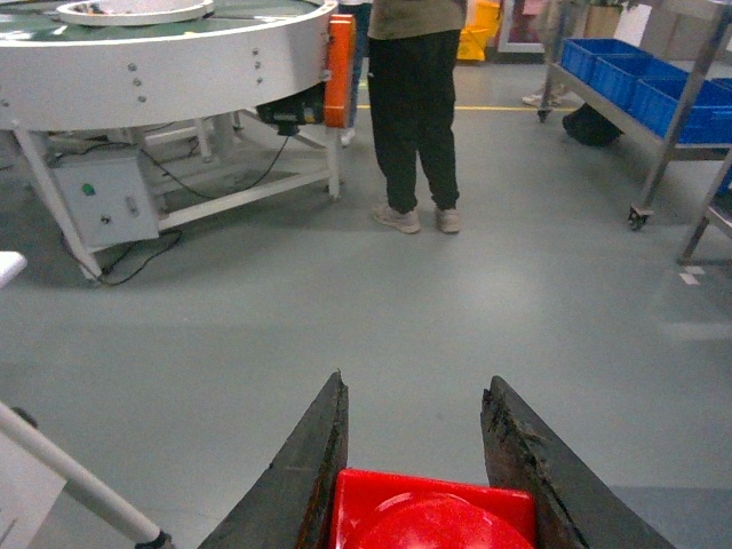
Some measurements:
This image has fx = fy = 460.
Q: Let me check the distance from the red block seen at <435, 516> to the spot at <315, 525>.
(A) 5.3 centimetres
(B) 9.0 centimetres
(C) 1.8 centimetres
(D) 3.1 centimetres
A: C
Q: The spot at <333, 158> and the spot at <386, 48>: distance?
(A) 325.3 centimetres
(B) 67.8 centimetres
(C) 712.6 centimetres
(D) 148.5 centimetres
A: B
Q: Can you tell how far the red block seen at <435, 516> is from the camera?
(A) 6.5 centimetres
(B) 1.8 centimetres
(C) 1.0 centimetres
(D) 3.4 centimetres
A: A
Q: Which is the more faraway one, the spot at <435, 495> or the spot at <690, 86>?
(A) the spot at <435, 495>
(B) the spot at <690, 86>
A: B
Q: Please tell me the depth of the spot at <47, 512> as seen from the camera.
(A) 142.2 centimetres
(B) 38.5 centimetres
(C) 74.0 centimetres
A: C
Q: Say which is nearer to the lens: the spot at <429, 73> or the spot at <315, 525>.
(A) the spot at <315, 525>
(B) the spot at <429, 73>
A: A
